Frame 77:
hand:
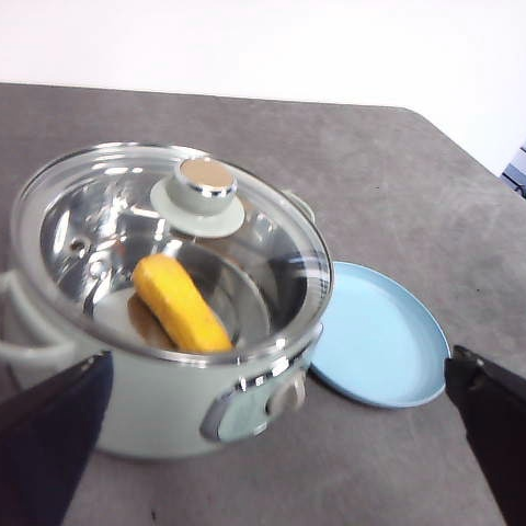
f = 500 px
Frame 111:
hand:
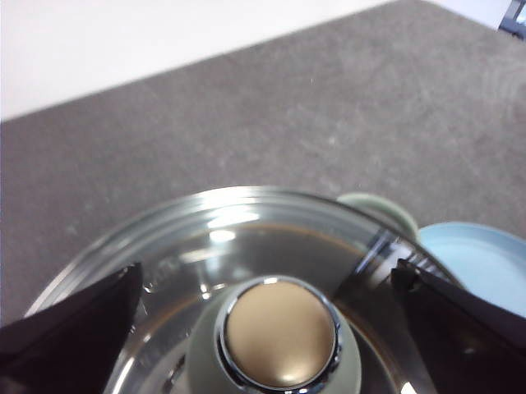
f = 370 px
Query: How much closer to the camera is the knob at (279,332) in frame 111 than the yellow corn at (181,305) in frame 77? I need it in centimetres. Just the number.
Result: 26
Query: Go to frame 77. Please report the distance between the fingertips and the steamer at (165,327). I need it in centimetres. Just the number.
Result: 29
